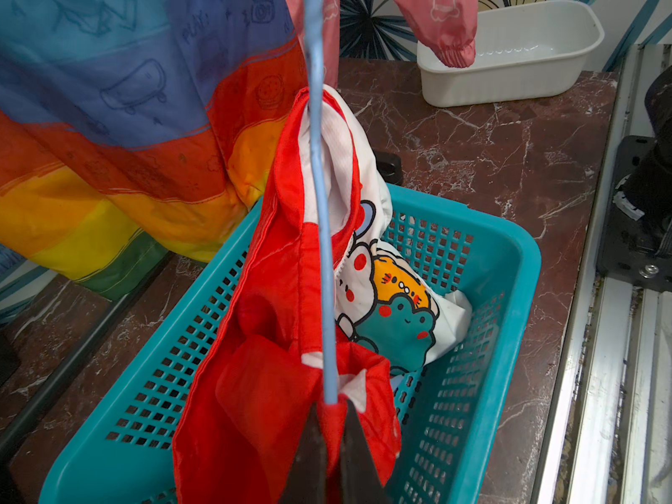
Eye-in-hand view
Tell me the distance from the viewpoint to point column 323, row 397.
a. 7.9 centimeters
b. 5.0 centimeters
a.

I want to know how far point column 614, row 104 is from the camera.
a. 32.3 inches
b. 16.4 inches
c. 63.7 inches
b.

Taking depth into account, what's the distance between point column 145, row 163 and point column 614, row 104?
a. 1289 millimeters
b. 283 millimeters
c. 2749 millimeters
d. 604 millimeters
d.

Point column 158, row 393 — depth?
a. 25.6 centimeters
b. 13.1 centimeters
a.

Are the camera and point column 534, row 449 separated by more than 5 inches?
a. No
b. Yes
b.

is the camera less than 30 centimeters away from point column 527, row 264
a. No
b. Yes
b.

